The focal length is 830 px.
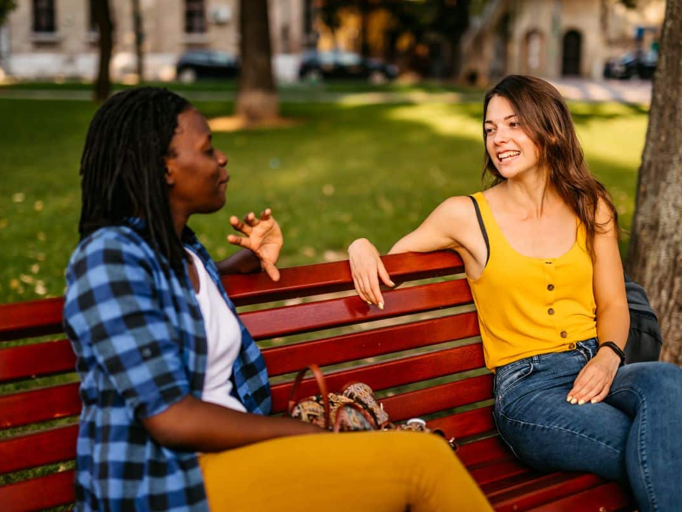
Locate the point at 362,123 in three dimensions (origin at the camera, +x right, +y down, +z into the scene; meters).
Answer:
(0.42, -2.63, 16.53)

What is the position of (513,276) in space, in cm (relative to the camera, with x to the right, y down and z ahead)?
(59, 7, 282)

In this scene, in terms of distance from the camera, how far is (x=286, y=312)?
2.70 meters

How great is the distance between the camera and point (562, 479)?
2.60 meters

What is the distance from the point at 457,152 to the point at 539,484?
1057 cm

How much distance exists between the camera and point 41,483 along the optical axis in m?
2.32

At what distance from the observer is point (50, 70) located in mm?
41021

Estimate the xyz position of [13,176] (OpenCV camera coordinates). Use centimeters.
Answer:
(-428, -103, 1088)

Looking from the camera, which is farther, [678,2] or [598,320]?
[678,2]

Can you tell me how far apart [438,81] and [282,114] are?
23.6m

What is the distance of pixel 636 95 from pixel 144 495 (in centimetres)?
2298

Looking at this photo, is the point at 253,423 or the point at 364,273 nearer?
the point at 253,423

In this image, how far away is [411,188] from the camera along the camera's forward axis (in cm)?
1000

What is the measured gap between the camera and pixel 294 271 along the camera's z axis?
2765mm

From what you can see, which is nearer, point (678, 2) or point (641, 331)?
point (641, 331)

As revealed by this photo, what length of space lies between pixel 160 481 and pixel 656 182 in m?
3.04

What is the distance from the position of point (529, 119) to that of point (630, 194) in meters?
7.14

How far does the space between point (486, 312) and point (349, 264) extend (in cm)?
52

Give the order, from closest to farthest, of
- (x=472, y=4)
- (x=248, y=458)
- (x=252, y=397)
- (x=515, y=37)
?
(x=248, y=458) → (x=252, y=397) → (x=472, y=4) → (x=515, y=37)

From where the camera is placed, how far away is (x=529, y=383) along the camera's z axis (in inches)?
110

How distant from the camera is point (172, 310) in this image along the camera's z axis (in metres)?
2.05

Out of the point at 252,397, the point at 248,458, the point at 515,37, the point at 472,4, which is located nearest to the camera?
the point at 248,458

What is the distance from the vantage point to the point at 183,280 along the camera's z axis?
2145 mm
